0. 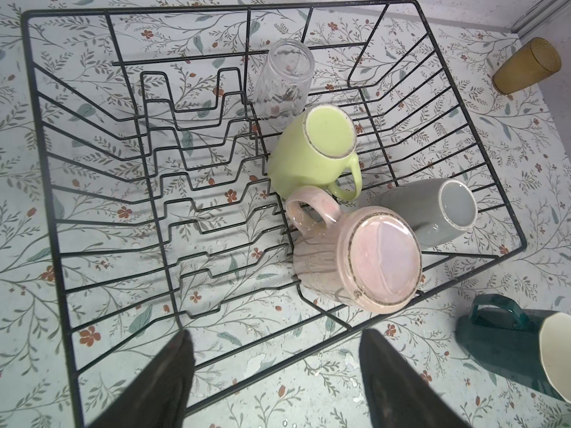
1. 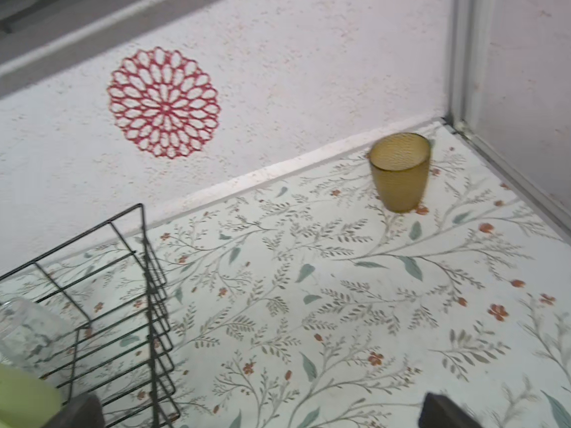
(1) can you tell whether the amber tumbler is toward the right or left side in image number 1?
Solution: right
